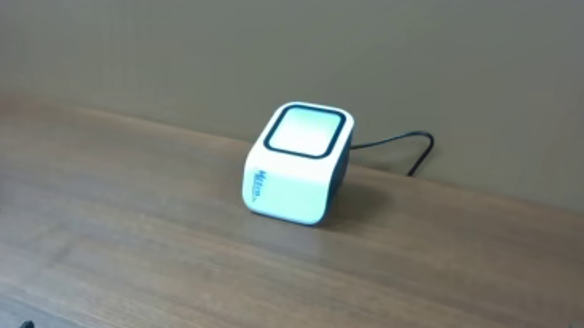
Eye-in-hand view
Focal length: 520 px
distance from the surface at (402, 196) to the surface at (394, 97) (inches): 4.7
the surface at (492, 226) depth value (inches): 21.1
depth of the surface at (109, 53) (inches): 29.6
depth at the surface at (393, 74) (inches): 23.8
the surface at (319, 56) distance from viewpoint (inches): 24.8
